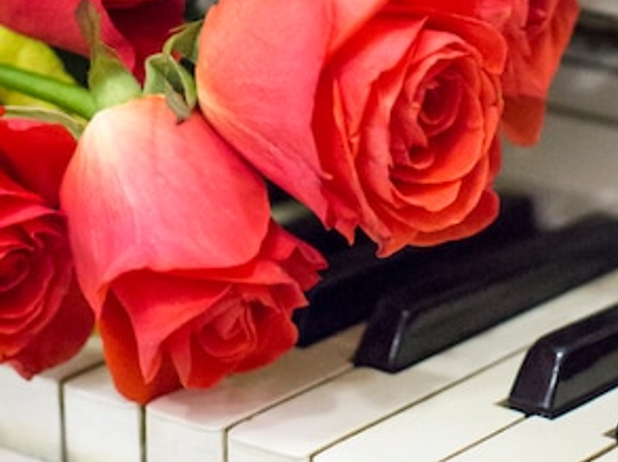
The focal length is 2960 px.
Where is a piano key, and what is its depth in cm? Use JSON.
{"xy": [427, 429], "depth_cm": 66.0}
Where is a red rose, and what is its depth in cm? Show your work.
Location: (178, 252)
Endpoints: (117, 106), (230, 372)
Apparent size = √((230 - 117)² + (372 - 106)²) = 289 px
Actual size ≈ 6.1 cm
Distance = focal length × actual size / apparent size = 2960 × 6.1 / 289 = 62.5 cm
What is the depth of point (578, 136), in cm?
78.9
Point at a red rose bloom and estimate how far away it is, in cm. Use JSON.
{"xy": [361, 93], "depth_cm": 61.2}
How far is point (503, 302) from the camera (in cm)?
72.5
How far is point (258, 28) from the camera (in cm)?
62.3
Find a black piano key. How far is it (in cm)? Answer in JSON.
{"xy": [490, 290], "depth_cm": 72.5}
